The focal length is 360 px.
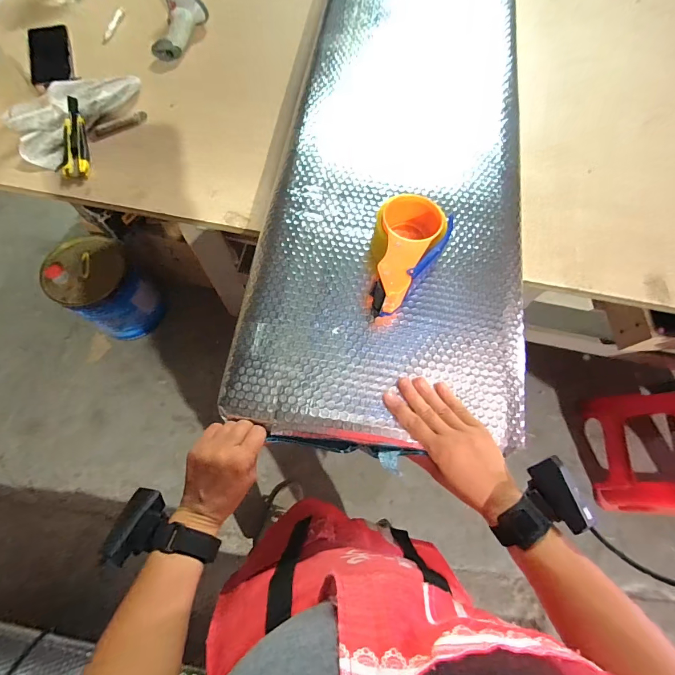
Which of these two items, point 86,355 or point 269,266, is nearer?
point 269,266

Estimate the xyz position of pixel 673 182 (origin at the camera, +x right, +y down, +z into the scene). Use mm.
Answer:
(632, -291, 671)

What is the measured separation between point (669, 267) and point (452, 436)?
54.7 cm

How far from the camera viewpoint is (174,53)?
710 millimetres

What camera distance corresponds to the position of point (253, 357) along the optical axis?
451 mm

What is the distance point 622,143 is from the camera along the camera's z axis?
695 mm

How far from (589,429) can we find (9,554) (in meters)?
1.925

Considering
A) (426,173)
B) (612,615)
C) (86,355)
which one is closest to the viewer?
(612,615)

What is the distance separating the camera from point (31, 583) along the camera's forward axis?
998 mm

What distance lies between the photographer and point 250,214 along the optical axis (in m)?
0.608

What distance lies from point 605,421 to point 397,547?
114.6cm

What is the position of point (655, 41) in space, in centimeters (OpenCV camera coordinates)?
(73.5, -68.5, 82.4)

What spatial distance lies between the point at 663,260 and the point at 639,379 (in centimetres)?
106.0

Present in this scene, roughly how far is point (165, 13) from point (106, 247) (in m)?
0.642

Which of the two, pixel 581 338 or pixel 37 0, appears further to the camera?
pixel 581 338

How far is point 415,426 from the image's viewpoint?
1.354ft

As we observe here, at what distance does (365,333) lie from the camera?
1.516 feet

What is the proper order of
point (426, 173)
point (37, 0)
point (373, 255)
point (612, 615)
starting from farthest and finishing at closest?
point (37, 0), point (426, 173), point (373, 255), point (612, 615)

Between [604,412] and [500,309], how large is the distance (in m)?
1.092

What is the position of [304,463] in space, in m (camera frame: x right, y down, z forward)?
(-0.116, 0.441, 1.244)

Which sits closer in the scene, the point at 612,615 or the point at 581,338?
the point at 612,615

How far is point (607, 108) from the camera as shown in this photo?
2.389ft

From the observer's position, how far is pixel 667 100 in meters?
0.702
